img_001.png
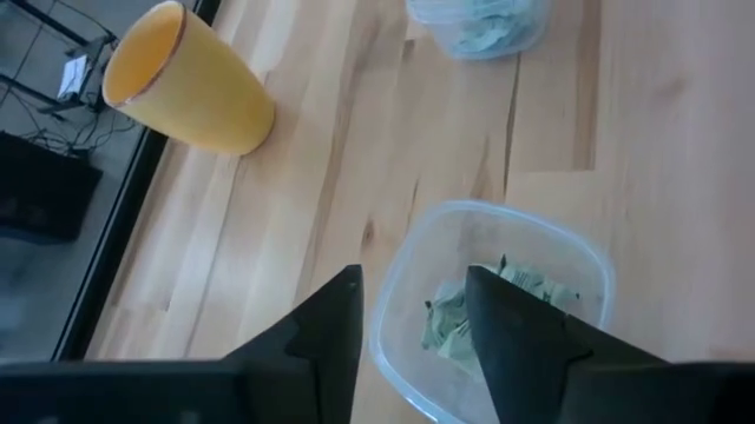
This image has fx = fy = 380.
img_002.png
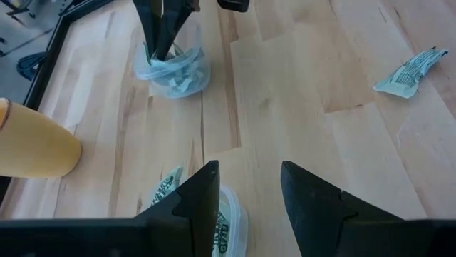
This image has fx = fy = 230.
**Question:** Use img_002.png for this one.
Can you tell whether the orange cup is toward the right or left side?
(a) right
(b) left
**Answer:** (b)

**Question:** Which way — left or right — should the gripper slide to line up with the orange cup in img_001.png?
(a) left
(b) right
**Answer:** (a)

